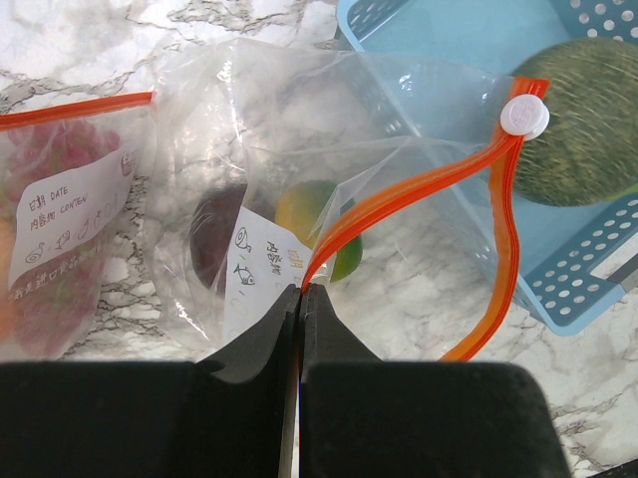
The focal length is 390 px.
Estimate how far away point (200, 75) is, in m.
0.314
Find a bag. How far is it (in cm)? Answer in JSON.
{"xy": [70, 156], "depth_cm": 21.6}
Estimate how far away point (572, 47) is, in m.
0.254
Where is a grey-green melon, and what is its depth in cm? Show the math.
Pixel: (581, 161)
Edge pixels: (575, 40), (575, 205)
Span in pixels = 205 - 40 = 165 px
Real span ~ 11.0 cm
Distance = focal length * real span / span in pixels = 390 * 11.0 / 165 = 26.0 cm
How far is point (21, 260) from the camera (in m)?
0.203
